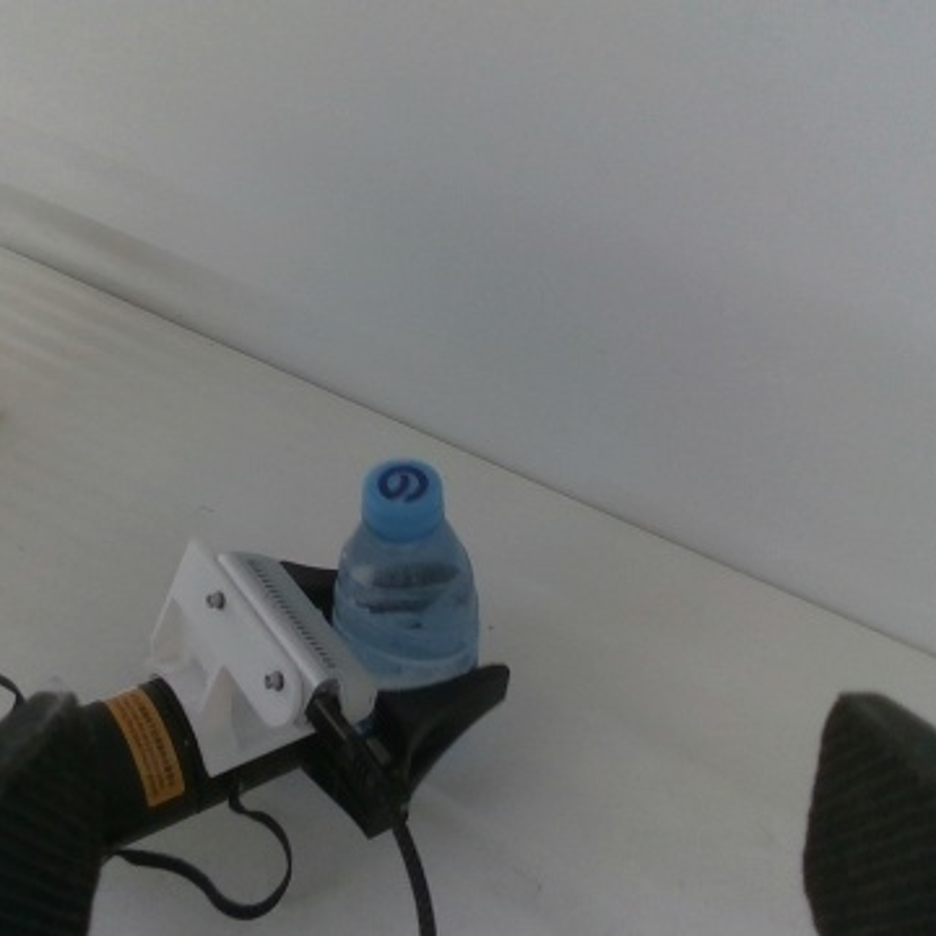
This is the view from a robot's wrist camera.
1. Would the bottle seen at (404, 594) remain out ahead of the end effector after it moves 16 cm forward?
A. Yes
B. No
A
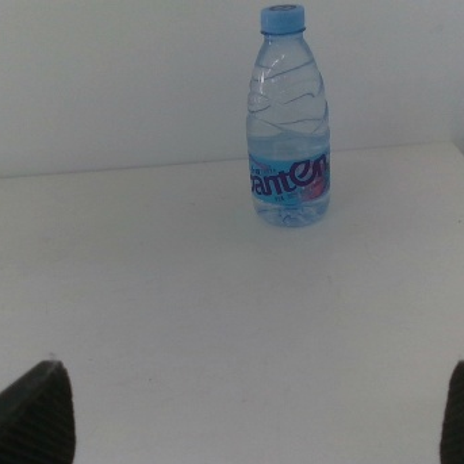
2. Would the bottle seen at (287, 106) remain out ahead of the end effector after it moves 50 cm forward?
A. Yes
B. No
B
